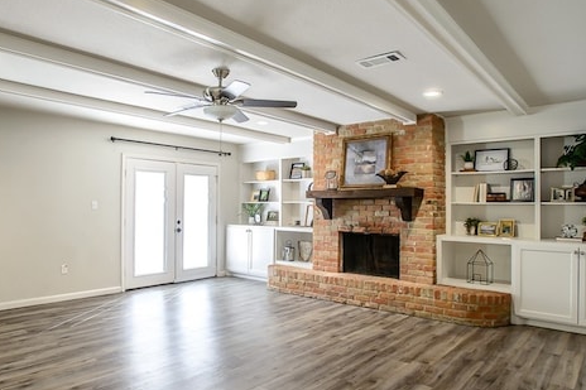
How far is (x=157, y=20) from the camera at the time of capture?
258 cm

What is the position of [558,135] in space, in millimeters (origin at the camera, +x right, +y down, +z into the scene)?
(2983, -656, 4898)

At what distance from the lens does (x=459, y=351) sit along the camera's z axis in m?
3.78

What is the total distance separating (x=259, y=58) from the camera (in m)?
3.15

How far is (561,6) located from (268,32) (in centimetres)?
182

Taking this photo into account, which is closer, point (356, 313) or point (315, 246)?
point (356, 313)

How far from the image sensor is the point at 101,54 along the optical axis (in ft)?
10.9

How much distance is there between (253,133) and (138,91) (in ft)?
8.08

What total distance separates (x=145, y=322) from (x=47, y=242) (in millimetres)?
1981

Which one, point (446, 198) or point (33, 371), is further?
point (446, 198)

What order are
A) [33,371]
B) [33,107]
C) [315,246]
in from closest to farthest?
[33,371], [33,107], [315,246]

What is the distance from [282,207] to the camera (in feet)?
24.7

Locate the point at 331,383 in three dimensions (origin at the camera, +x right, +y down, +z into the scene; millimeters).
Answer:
(282, 1392, 3013)

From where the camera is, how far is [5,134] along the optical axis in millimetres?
5049

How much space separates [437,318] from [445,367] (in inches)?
62.1

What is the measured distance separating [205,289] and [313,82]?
13.1 feet

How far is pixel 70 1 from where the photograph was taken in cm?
249

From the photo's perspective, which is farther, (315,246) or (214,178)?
(214,178)

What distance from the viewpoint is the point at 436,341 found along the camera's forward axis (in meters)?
4.07

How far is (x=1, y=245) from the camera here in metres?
4.95

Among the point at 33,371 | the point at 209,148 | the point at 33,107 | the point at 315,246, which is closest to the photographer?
the point at 33,371

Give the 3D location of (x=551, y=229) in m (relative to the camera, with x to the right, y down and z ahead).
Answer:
(3.03, 0.41, 5.04)

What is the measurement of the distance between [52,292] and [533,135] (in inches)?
249
